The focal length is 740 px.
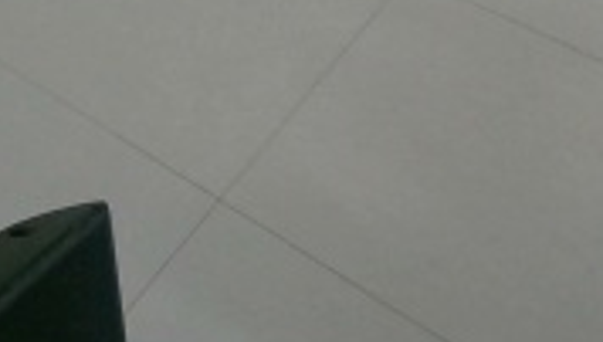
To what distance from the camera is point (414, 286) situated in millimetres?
182

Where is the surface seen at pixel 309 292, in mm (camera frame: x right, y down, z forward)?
(3, 31, 187)

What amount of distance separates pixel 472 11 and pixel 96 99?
0.115m

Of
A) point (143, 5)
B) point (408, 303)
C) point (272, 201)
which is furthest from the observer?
point (143, 5)

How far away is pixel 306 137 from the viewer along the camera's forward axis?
0.685ft

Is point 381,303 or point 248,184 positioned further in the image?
point 248,184

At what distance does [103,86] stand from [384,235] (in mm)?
98

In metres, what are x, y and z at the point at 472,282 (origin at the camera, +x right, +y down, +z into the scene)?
(0.043, 0.028, 0.180)

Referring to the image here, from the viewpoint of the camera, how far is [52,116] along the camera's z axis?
0.748ft

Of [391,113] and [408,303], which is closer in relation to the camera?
[408,303]

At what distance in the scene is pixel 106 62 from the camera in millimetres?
234

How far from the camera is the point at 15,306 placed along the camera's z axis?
7.6 centimetres

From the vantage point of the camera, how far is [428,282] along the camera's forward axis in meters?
0.182

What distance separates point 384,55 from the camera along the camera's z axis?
0.217 meters

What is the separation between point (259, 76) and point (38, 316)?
0.148 metres

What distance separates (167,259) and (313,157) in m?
0.047

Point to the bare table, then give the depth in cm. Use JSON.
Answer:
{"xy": [452, 126], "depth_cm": 20.2}

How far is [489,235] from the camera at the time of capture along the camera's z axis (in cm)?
18.5
